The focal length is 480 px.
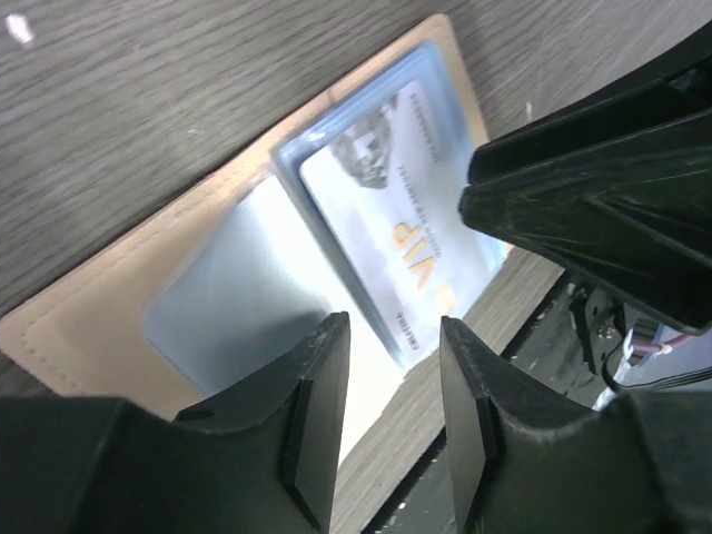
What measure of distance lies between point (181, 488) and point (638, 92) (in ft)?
0.477

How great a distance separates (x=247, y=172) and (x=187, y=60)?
0.030 m

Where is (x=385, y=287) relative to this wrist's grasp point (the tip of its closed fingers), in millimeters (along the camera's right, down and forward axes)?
(-1, -12, 13)

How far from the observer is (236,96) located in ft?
0.427

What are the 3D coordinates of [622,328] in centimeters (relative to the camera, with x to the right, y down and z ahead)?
(17.6, 4.1, 30.1)

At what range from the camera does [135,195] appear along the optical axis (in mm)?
119

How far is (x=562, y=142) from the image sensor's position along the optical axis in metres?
0.143

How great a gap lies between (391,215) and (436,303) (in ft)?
0.138

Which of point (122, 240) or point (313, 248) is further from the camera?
point (313, 248)

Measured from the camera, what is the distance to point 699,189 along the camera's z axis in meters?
0.117

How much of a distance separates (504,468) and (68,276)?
10.0 cm

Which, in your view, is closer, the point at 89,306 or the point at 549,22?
the point at 89,306

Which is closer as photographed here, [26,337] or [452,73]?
[26,337]

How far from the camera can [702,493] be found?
2.8cm

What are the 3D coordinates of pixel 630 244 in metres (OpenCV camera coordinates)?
(0.081, -0.007, 0.133)

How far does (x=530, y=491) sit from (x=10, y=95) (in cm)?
11.7

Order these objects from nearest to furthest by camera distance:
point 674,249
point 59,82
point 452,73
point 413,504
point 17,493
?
point 17,493
point 59,82
point 674,249
point 452,73
point 413,504

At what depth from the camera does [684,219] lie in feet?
0.405

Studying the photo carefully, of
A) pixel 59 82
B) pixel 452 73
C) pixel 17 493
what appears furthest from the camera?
pixel 452 73

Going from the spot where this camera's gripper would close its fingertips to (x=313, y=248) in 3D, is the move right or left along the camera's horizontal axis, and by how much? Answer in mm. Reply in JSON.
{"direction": "left", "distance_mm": 23}

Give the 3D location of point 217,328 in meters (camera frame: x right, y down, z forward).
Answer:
(-0.037, 0.017, 0.134)

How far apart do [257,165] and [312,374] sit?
0.064 m

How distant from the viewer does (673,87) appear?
0.125 meters

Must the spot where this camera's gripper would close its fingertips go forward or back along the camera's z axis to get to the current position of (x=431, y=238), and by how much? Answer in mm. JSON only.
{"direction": "forward", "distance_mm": 23}

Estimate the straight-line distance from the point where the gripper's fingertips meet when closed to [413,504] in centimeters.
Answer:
10.5

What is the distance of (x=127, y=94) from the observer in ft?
0.375

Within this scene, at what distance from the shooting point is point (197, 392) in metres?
0.134
